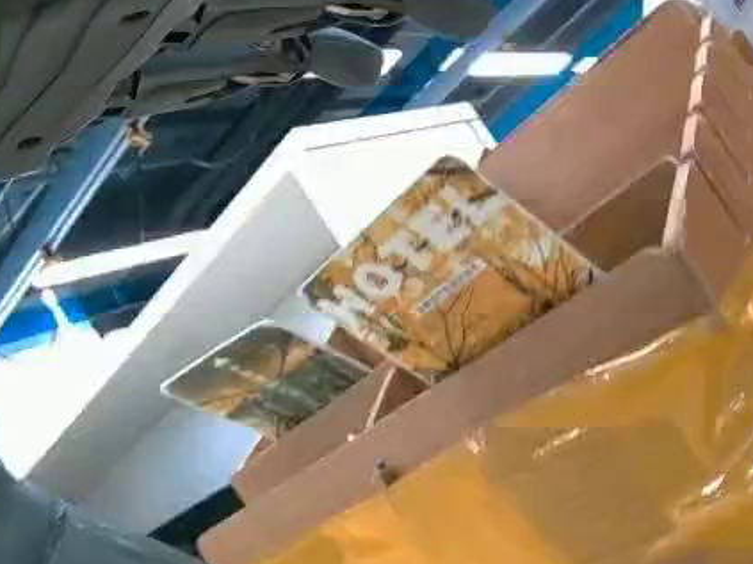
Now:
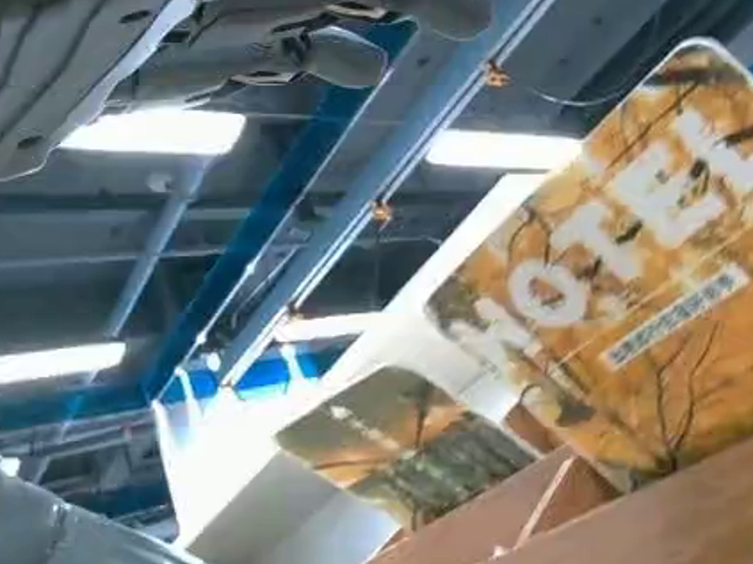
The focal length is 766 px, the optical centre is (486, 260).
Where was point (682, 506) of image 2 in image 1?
[465, 387]
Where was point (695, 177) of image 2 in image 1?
[454, 217]
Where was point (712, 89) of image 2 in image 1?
[458, 177]
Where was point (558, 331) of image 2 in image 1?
[384, 300]
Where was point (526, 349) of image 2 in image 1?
[365, 311]
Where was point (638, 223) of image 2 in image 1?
[426, 240]
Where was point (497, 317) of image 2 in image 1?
[347, 295]
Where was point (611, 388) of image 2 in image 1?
[418, 327]
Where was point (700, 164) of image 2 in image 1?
[456, 211]
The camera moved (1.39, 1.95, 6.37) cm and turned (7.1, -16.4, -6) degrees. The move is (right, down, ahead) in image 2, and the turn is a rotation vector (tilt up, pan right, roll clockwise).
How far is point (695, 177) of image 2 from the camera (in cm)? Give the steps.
Match in image 1: (454, 217)
Lens distortion: small
Corrected for the turn = (454, 217) rotated by (-7.1, 16.4, 6) degrees = (677, 321)
Parallax in y = 321 − 177 = 144 px
Pixels from centre = 321 − 260 = 61 px
Depth = (focal length × move down − pixels from centre × move ahead) / parallax = (766 × 1.95 − 61 × 6.37) / 144 = (1493.7 − 388.57) / 144 = 1105.13 / 144 = 7.7 cm
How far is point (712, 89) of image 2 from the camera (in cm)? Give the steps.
Match in image 1: (458, 177)
Lens distortion: small
Corrected for the turn = (458, 177) rotated by (-7.1, 16.4, 6) degrees = (685, 281)
Parallax in y = 281 − 89 = 192 px
Pixels from centre = 281 − 260 = 21 px
Depth = (focal length × move down − pixels from centre × move ahead) / parallax = (766 × 1.95 − 21 × 6.37) / 192 = (1493.7 − 133.77) / 192 = 1359.93 / 192 = 7.1 cm
